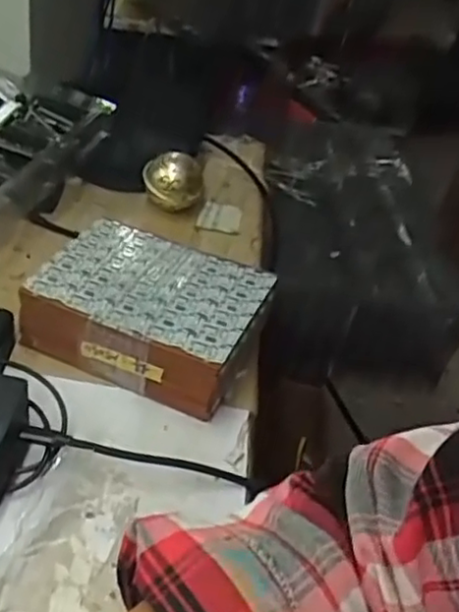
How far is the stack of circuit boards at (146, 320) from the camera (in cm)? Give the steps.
Endpoints: (27, 279), (241, 367)
True size ≈ 16.9 cm
Apparent size = √((241 − 27)² + (367 − 279)²) = 231 px
Focal length ≈ 670 px
Depth = focal length × true size ÷ apparent size = 670 × 16.9 ÷ 231 = 49.0 cm
